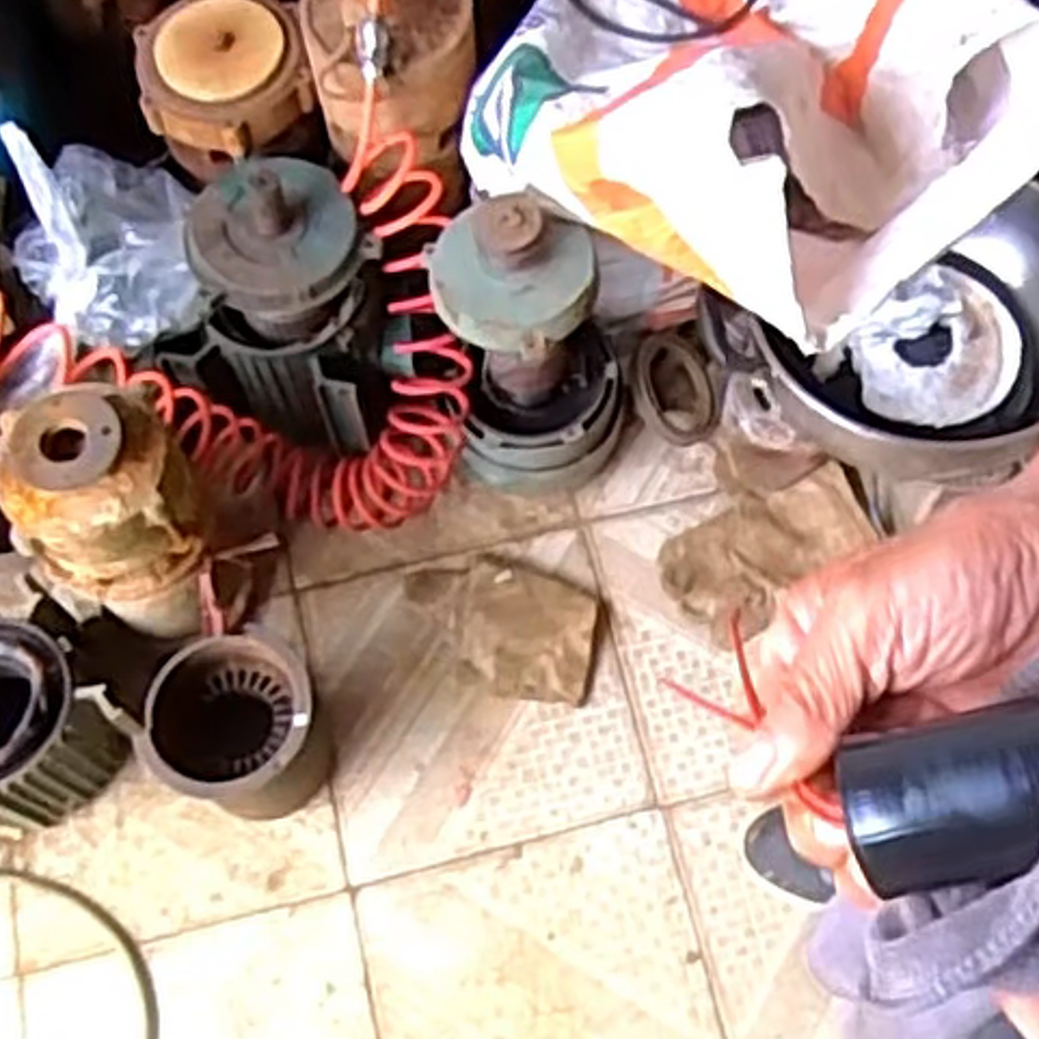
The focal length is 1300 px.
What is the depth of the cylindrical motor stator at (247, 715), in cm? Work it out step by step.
Endpoints: (137, 741), (331, 741)
Actual span ≈ 17.5 cm
Apparent span = 331 - 137 = 194 px
Distance = focal length · actual span / apparent span = 1300 · 17.5 / 194 = 117.3 cm
